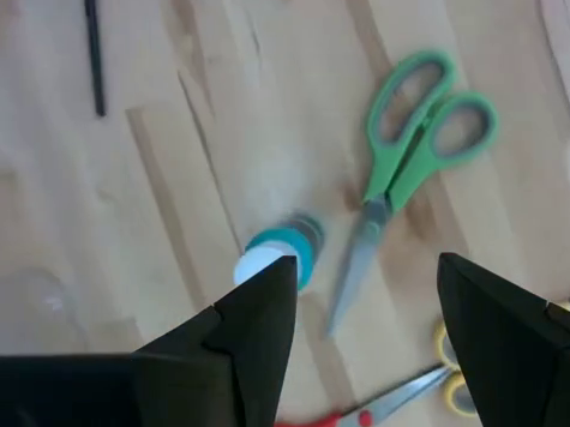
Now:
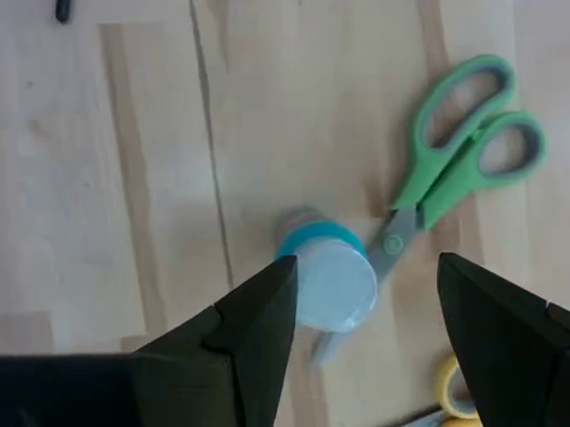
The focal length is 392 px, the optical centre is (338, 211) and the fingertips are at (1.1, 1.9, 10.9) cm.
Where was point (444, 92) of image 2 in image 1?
[391, 92]
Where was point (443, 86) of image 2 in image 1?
[387, 88]
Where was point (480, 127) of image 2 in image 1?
[429, 115]
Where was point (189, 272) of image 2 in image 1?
[219, 274]
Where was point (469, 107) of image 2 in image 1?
[417, 99]
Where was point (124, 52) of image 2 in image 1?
[144, 126]
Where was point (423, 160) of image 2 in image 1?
[380, 156]
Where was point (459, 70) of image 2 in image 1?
[397, 70]
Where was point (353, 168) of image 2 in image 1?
[325, 174]
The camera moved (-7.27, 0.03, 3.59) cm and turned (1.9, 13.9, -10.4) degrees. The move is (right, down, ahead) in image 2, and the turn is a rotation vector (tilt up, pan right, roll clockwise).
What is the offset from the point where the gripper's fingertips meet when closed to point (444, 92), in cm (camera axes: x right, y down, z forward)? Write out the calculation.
Same point in image 1: (391, 92)
Lens distortion: small
With the camera's turn undone = (391, 92) rotated by (-1.9, -13.9, 10.4) degrees = (315, 110)
Disparity in x = 315 - 444 = -129 px
Pixels from centre = 315 - 338 = -23 px
Depth = (focal length * move right - pixels from centre * move ahead) / disparity = (392 * (-7.27) - (-23) * 3.59) / (-129) = (-2849.84 - (-82.57)) / (-129) = -2767.27 / (-129) = 21.5 cm
Right of the camera = (x - centre x) * depth / focal length = (444 - 338) * 21.5 / 392 = 5.8 cm
Down from the camera = (y - centre y) * depth / focal length = (92 - 211) * 21.5 / 392 = -6.5 cm
Offset = (right, down, depth) - fingertips = (5.8, -6.5, 21.5) - (1.1, 1.9, 10.9) = (4.7, -8.4, 10.6) cm
If I closed now, would that point be between the fingertips? no
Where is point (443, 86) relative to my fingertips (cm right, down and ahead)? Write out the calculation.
Same point in image 1: (387, 88)
Lens distortion: small
With the camera's turn undone = (387, 88) rotated by (-1.9, -13.9, 10.4) degrees = (312, 105)
Disparity in x = 312 - 443 = -131 px
Pixels from centre = 312 - 338 = -26 px
Depth = (focal length * move right - pixels from centre * move ahead) / disparity = (392 * (-7.27) - (-26) * 3.59) / (-131) = (-2849.84 - (-93.34)) / (-131) = -2756.5 / (-131) = 21.0 cm
Right of the camera = (x - centre x) * depth / focal length = (443 - 338) * 21.0 / 392 = 5.6 cm
Down from the camera = (y - centre y) * depth / focal length = (86 - 211) * 21.0 / 392 = -6.7 cm
Offset = (right, down, depth) - fingertips = (5.6, -6.7, 21.0) - (1.1, 1.9, 10.9) = (4.5, -8.6, 10.1) cm
If I closed now, would that point be between the fingertips? no
